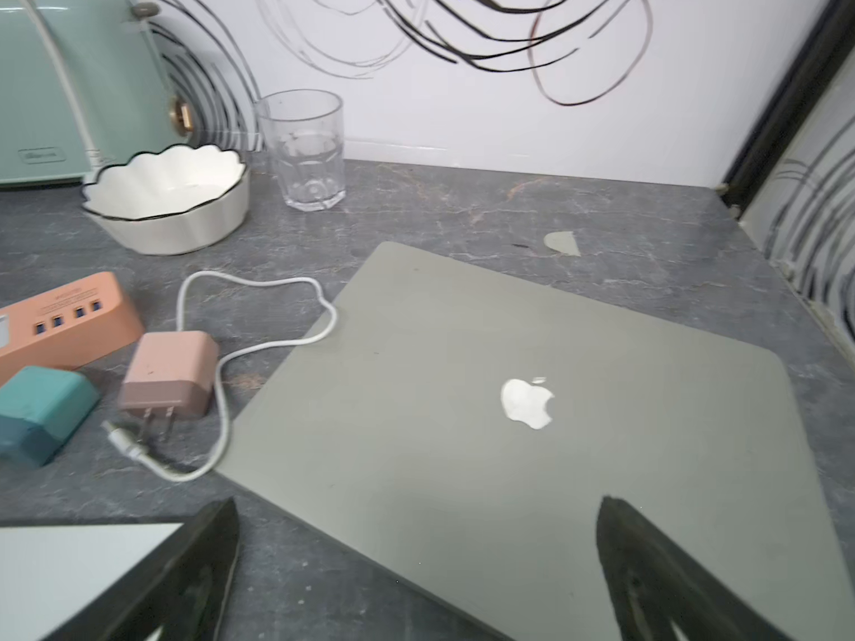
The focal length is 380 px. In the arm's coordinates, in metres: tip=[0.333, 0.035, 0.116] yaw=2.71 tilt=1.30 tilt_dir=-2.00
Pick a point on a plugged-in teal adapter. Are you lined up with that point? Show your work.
Plugged-in teal adapter: pixel (21, 425)
Spot straight below the gripper: (424, 620)
Error right in the picture: about -0.217 m
Error up in the picture: about 0.071 m
Picture right, in the arm's axes = (cos(yaw), sin(yaw)) = (cos(2.71), sin(2.71)) = (-0.908, 0.418)
Picture up, in the arm's axes = (-sin(yaw), cos(yaw)) = (-0.418, -0.908)
Move = error right * picture right + error up * picture up = -0.217 * (-0.908, 0.418) + 0.071 * (-0.418, -0.908) = (0.167, -0.155) m
New position = tip + move = (0.333, 0.035) + (0.167, -0.155) = (0.500, -0.120) m
Length of the move = sqrt(0.167^2 + (-0.155)^2) = 0.228 m
Lined up (within 0.02 m)? 0.228 >= 0.02, so no
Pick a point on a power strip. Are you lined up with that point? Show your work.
Power strip: pixel (77, 323)
Spot straight below the gripper: (424, 620)
Error right in the picture: about -0.229 m
Error up in the picture: about 0.139 m
Picture right, in the arm's axes = (cos(yaw), sin(yaw)) = (cos(2.71), sin(2.71)) = (-0.908, 0.418)
Picture up, in the arm's axes = (-sin(yaw), cos(yaw)) = (-0.418, -0.908)
Move = error right * picture right + error up * picture up = -0.229 * (-0.908, 0.418) + 0.139 * (-0.418, -0.908) = (0.150, -0.222) m
New position = tip + move = (0.333, 0.035) + (0.150, -0.222) = (0.483, -0.187) m
Length of the move = sqrt(0.150^2 + (-0.222)^2) = 0.268 m
Lined up (within 0.02 m)? 0.268 >= 0.02, so no
